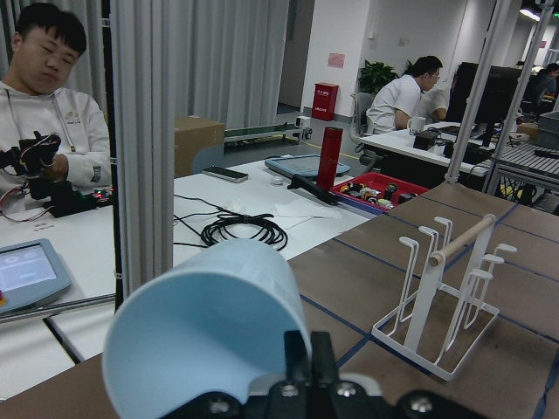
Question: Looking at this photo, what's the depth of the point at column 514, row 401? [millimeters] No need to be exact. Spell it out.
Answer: five hundred fifty-four millimetres

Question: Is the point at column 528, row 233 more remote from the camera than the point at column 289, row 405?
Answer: yes

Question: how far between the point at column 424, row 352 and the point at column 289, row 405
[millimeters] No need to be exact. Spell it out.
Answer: five hundred eighty-five millimetres

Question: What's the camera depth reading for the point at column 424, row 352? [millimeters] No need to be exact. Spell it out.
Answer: six hundred twenty-four millimetres

